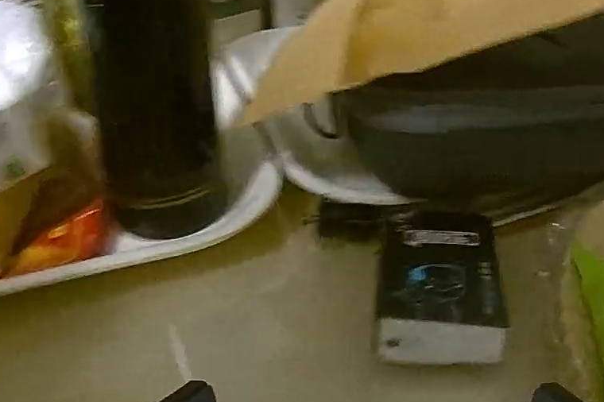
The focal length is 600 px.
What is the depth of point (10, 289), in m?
0.222
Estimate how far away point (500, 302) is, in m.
0.210
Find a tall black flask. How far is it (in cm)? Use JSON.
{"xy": [146, 30], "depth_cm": 21.9}
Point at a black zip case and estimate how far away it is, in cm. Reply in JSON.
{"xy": [536, 117], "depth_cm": 24.2}
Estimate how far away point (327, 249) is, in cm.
27.0
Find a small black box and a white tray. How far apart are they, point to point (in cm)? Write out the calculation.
Small black box: pixel (438, 288), depth: about 21.4 cm
White tray: pixel (194, 245), depth: about 24.8 cm
Difference in the image plane: about 10.2 cm
Depth difference = 24.8 - 21.4 = 3.4 cm
Distance = sqrt(difference in the image plane^2 + depth difference^2) = sqrt(10.2^2 + 3.4^2) = 10.8 cm
